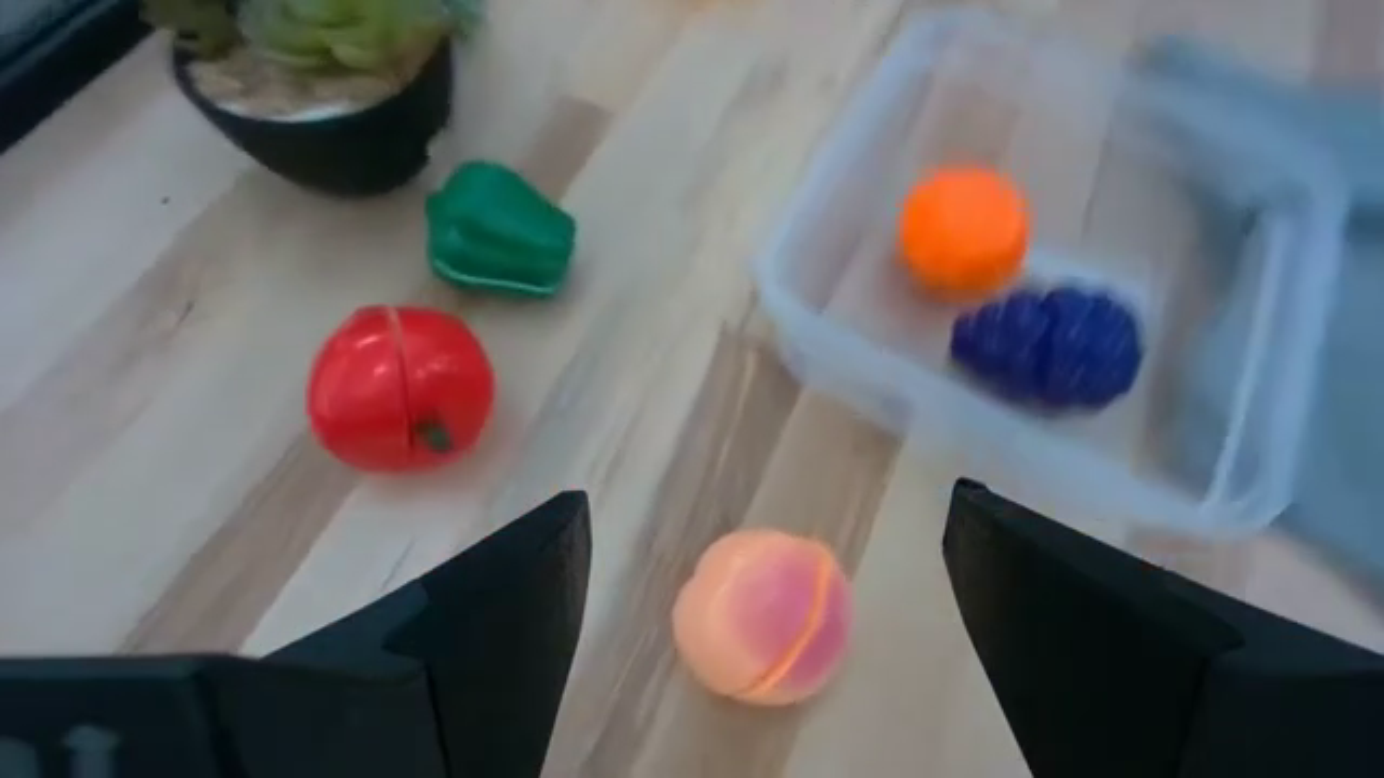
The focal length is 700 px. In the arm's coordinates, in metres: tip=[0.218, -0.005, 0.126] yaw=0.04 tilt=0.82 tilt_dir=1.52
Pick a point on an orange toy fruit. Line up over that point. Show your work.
Orange toy fruit: at (762, 612)
Spot straight below the gripper: (701, 626)
Gap right in the image: about 0.017 m
Gap up in the image: about 0.003 m
Image right, in the arm's axes = (cos(yaw), sin(yaw)) = (cos(0.04), sin(0.04)) = (0.999, 0.040)
Image up, in the arm's axes = (-sin(yaw), cos(yaw)) = (-0.040, 0.999)
Move = gap right * image right + gap up * image up = 0.017 * (0.999, 0.040) + 0.003 * (-0.040, 0.999) = (0.017, 0.004) m
Target = tip + move = (0.218, -0.005) + (0.017, 0.004) = (0.235, -0.001) m
Distance to move = sqrt(0.017^2 + 0.004^2) = 0.017 m
Already lined up (within 0.02 m)? 0.017 < 0.02, so yes
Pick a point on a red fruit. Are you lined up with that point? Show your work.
Red fruit: at (401, 381)
Spot straight below the gripper: (701, 626)
Gap right in the image: about -0.094 m
Gap up in the image: about 0.070 m
Image right, in the arm's axes = (cos(yaw), sin(yaw)) = (cos(0.04), sin(0.04)) = (0.999, 0.040)
Image up, in the arm's axes = (-sin(yaw), cos(yaw)) = (-0.040, 0.999)
Move = gap right * image right + gap up * image up = -0.094 * (0.999, 0.040) + 0.070 * (-0.040, 0.999) = (-0.097, 0.066) m
Target = tip + move = (0.218, -0.005) + (-0.097, 0.066) = (0.121, 0.061) m
Distance to move = sqrt((-0.097)^2 + 0.066^2) = 0.117 m
Lined up (within 0.02 m)? 0.117 >= 0.02, so no
